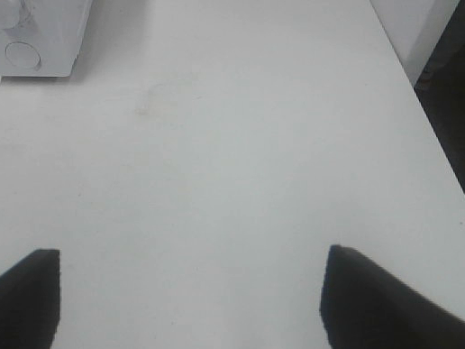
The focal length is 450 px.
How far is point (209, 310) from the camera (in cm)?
35.1
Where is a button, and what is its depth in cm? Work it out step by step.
Location: (22, 54)
Endpoints: (5, 55), (38, 55)
Size in pixels = 38 - 5 = 33 px
Physical size ≈ 3.4 cm
Distance from the camera = focal length × physical size / size in pixels = 450 × 3.4 / 33 = 46.4 cm
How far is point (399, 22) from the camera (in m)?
0.575
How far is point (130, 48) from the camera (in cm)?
57.2
